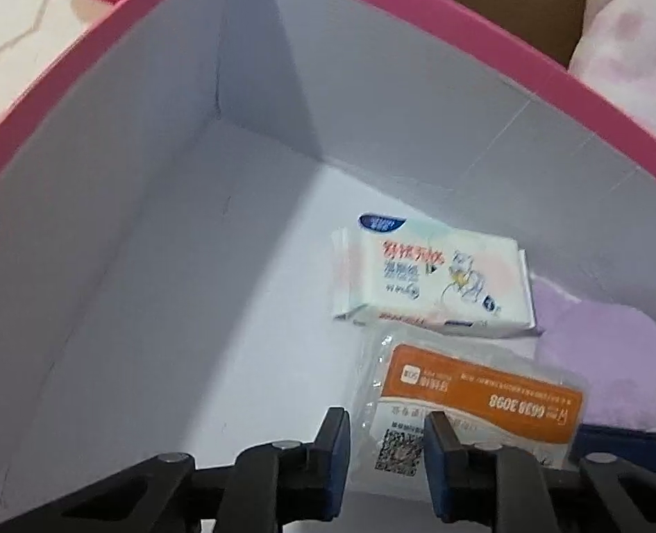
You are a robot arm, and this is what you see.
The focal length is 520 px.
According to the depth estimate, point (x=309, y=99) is 21.4 cm from the camera.
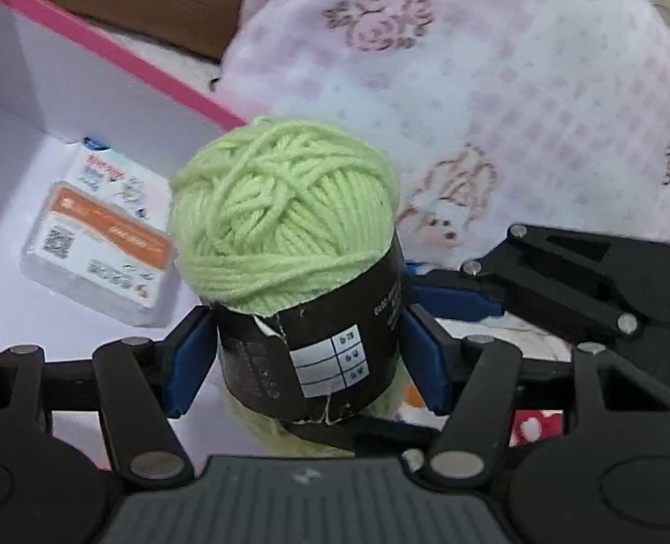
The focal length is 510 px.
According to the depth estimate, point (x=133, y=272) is 29.0 cm from the camera.
